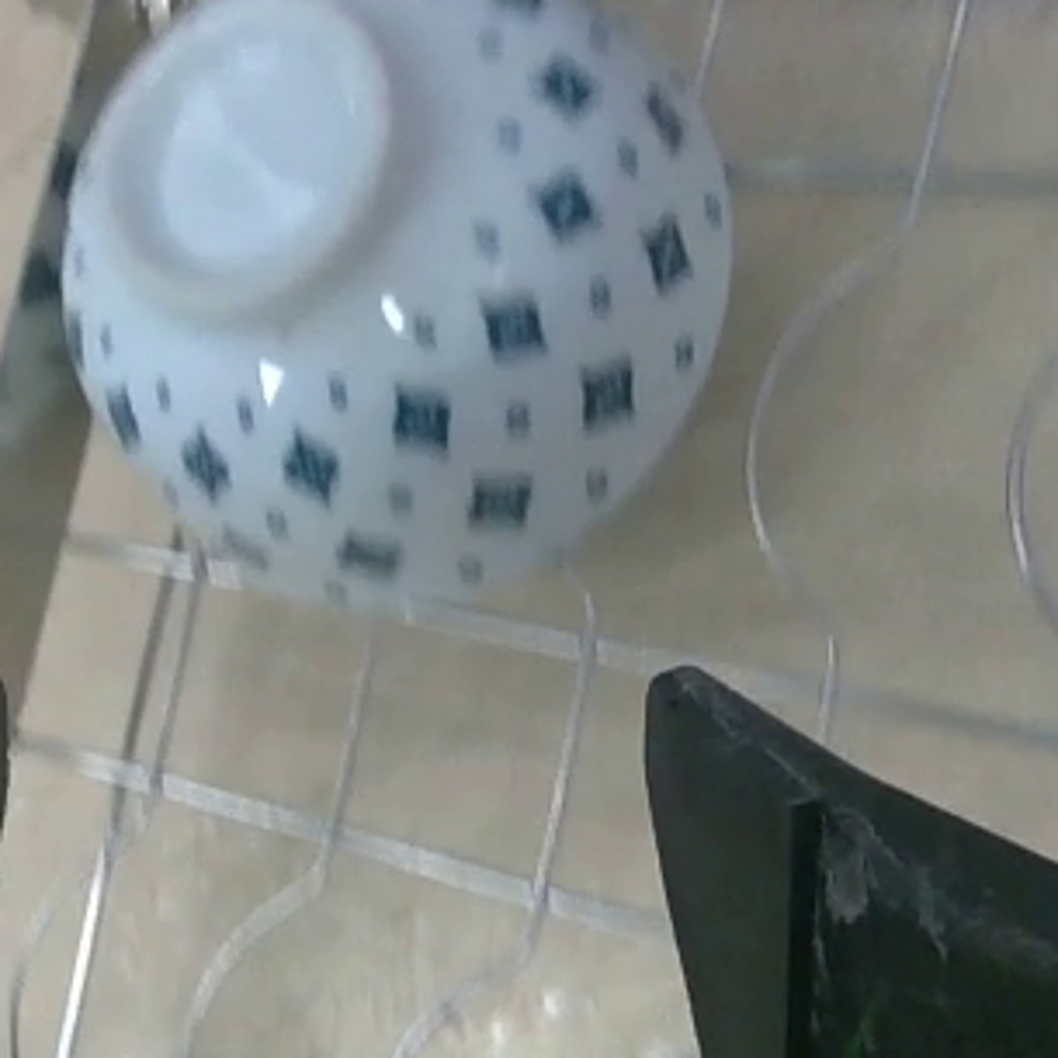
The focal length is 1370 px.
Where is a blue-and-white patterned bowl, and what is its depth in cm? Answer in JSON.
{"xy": [400, 216], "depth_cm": 18.8}
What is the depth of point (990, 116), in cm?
25.4
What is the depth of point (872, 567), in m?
0.25
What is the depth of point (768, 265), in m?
0.27
